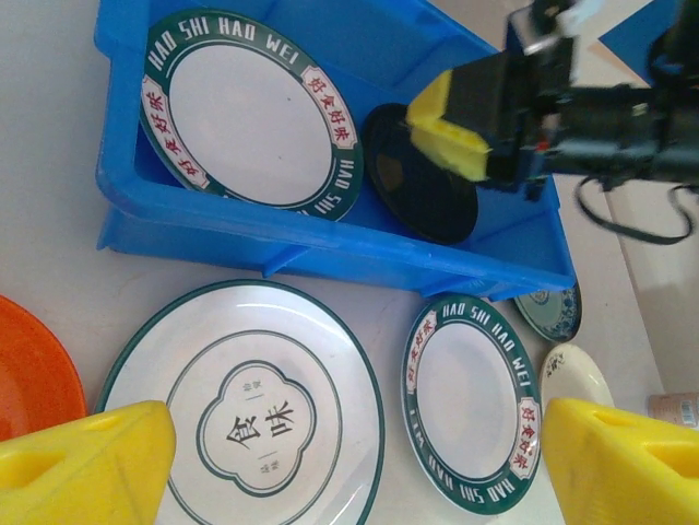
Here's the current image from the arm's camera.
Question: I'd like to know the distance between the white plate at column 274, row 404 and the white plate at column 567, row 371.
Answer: 37.1 centimetres

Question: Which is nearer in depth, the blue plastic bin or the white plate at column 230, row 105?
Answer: The white plate

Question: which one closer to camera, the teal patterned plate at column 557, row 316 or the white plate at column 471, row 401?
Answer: The white plate

